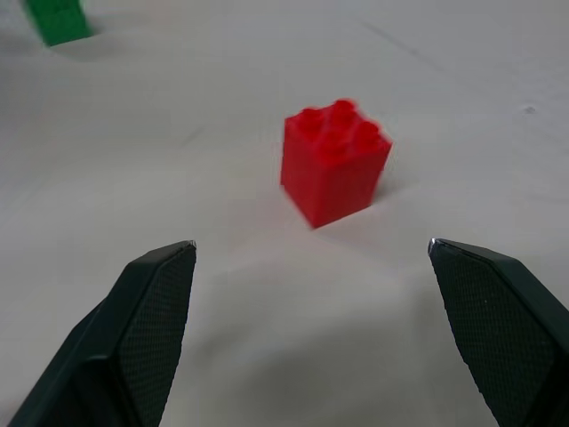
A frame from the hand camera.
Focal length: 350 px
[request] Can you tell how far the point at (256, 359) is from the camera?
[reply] 10.2 cm.
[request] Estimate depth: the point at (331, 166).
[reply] 12.9 cm.
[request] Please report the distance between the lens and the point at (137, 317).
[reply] 6.2 cm.
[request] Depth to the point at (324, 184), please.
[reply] 13.5 cm.
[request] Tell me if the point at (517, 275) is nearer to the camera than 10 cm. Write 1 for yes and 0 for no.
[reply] 1
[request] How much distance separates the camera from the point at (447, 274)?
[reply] 9.1 cm.
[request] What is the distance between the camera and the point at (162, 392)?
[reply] 7.2 cm.
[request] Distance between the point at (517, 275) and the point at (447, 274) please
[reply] 2.2 cm.
